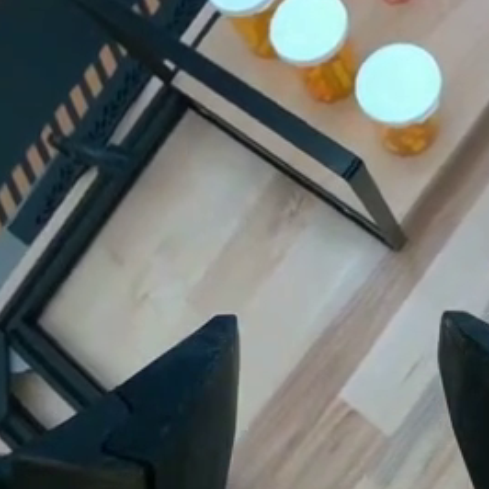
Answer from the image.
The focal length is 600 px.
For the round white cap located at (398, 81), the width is 44 millimetres.
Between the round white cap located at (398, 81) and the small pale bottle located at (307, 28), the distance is 62 millimetres.
